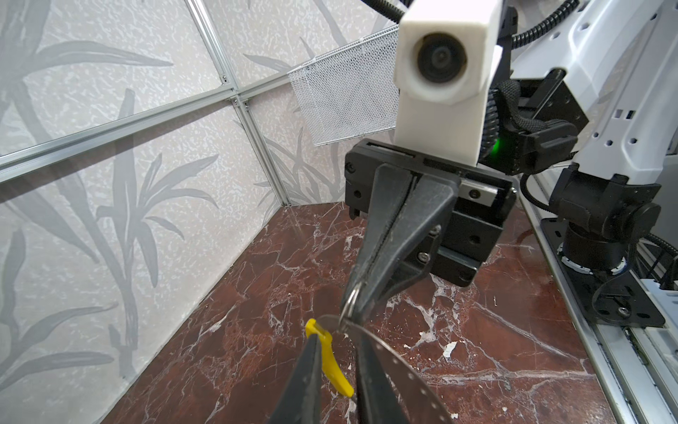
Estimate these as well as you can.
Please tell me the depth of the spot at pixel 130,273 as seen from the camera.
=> Its depth is about 49.8 cm.
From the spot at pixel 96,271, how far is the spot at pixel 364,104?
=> It comes to 65.7 cm.
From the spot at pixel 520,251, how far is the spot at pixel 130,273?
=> Somewhere around 76.7 cm.
